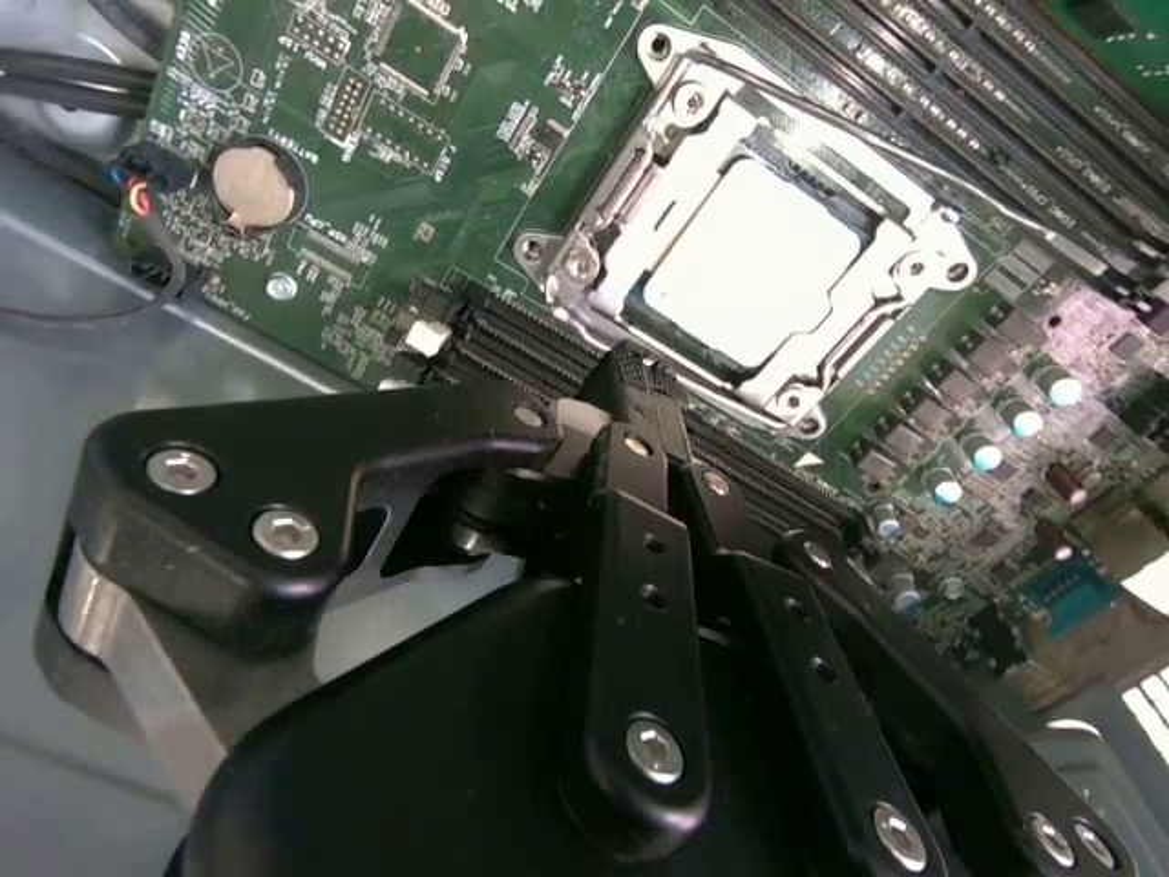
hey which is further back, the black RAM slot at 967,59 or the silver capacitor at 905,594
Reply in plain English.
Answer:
The silver capacitor is further.
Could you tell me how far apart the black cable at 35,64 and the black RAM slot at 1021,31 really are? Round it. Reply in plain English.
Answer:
My estimate is 23 centimeters.
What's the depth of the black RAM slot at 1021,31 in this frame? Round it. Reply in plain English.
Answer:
Looks like 15 centimeters.
